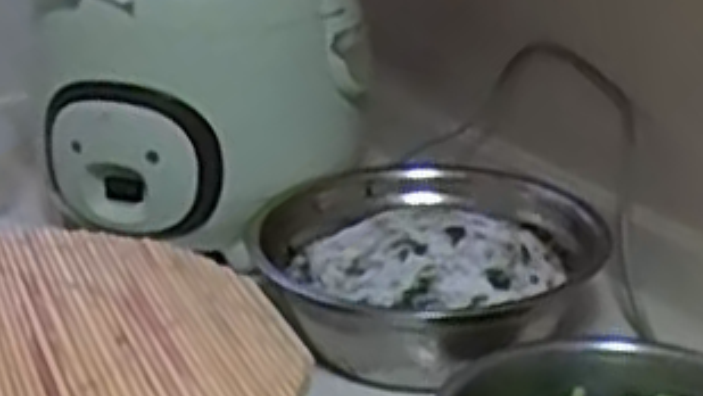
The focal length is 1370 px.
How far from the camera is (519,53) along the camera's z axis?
1089 mm

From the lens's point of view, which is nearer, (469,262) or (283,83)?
(469,262)

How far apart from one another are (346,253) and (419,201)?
0.105m

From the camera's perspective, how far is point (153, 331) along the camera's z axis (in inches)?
28.50

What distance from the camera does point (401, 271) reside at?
86.8 cm

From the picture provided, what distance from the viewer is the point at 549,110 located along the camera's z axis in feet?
3.631

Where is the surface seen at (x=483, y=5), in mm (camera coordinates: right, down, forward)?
(102, -149, 1080)

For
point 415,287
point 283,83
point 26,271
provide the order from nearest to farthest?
point 26,271 → point 415,287 → point 283,83

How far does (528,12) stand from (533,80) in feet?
0.180

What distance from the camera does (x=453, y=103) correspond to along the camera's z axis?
1.109 meters

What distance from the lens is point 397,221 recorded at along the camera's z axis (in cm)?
92.5

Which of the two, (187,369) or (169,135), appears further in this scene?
(169,135)

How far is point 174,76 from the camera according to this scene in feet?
3.198

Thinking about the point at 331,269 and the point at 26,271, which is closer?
the point at 26,271

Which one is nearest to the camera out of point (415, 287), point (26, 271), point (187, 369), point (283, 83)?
point (187, 369)

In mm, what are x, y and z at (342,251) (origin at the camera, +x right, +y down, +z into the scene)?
(-6, 35, 910)

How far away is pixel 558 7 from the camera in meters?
1.107

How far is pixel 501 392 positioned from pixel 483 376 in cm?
1.3

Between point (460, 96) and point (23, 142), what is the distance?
0.410 metres

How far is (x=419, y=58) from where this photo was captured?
1.079 metres

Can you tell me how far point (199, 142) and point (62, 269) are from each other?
193mm

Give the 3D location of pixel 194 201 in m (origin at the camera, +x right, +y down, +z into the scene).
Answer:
(-0.110, 0.002, 0.961)

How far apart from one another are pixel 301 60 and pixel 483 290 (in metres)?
0.223
